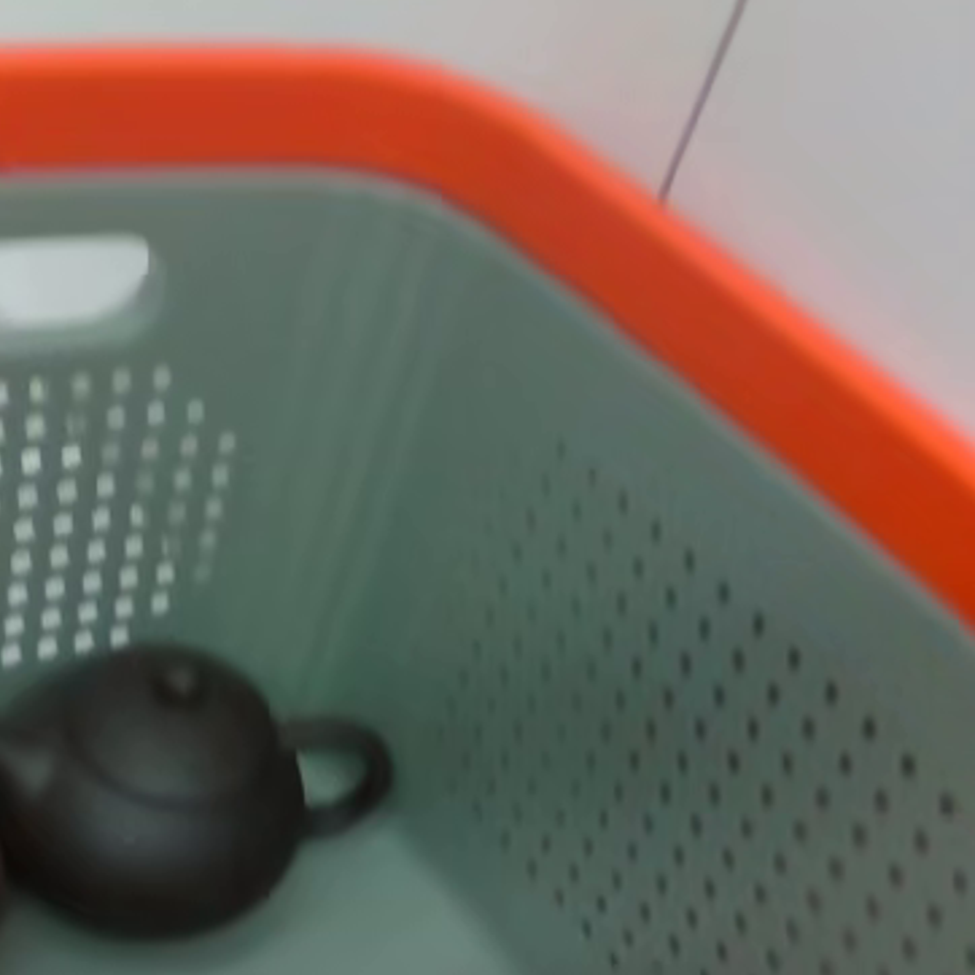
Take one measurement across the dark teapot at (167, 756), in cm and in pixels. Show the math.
True size ≈ 7.0 cm
Edges: (111, 656), (251, 905)
Apparent size = sqrt((251 - 111)^2 + (905 - 656)^2) = 286 px
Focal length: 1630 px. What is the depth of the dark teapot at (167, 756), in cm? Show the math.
Depth = focal length * true size / apparent size = 1630 * 7.0 / 286 = 39.9 cm
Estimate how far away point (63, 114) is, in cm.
32.6
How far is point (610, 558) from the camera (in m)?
0.36
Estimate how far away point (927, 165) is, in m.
0.29
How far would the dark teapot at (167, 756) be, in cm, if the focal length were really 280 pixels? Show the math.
Depth = focal length * true size / apparent size = 280 * 7.0 / 286 = 6.9 cm
